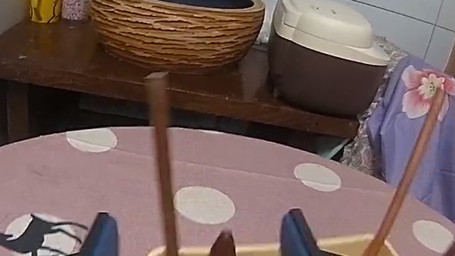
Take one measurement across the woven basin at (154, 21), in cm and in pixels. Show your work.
Real size ≈ 33.7 cm
Edge pixels: (90, 10), (255, 38)
Size in the image = sqrt((255 - 90)^2 + (38 - 10)^2) = 167 px
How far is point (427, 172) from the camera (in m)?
0.76
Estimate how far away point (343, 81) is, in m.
0.73
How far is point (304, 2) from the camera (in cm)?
79.1
